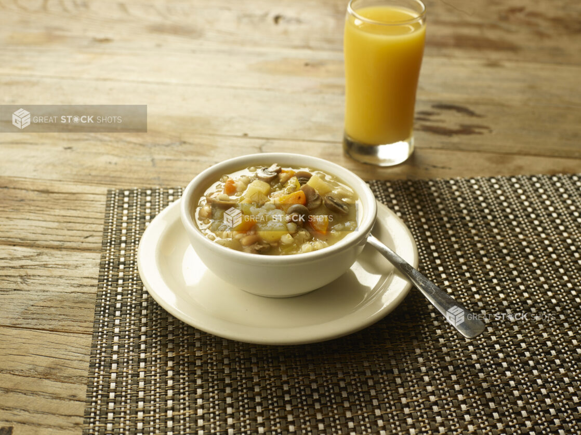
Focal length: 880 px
Question: How far does the white plate at pixel <272, 314> lie from the point of view of this shot? No need to be exact.
Answer: 51 centimeters or so.

Question: What distance separates the metal spoon at pixel <433, 293> from the camera? No need to be exact.
Answer: Close to 51 centimeters.

Question: How far away does the plate rim at pixel <239, 334> sit from the point where this was shot? No need to be exact.
Answer: 49 centimeters or so.

Question: Give the depth of the spot at pixel <201, 357> relative to the camera. No need to be exact.
Answer: About 51 centimeters from the camera.

Question: How far would I have to move to get from the metal spoon at pixel <433, 293> to the plate rim at pixel <239, 334> in a straight line? No need to be exact.
Answer: approx 12 centimeters

Question: Give me the range from the camera to the mushroom barley soup at pixel <277, 211>. No need to be exact.
Answer: It's about 53 centimeters away.

Question: What depth would a depth sensor at the camera report for the spot at pixel <460, 370>? No need to be exact.
Answer: The depth is 51 centimeters.

Question: If you measured straight from the mushroom barley soup at pixel <277, 211> to the spot at pixel <201, 357> with a ruler, what would you get? No need to be exact.
Answer: Roughly 10 centimeters in a straight line.

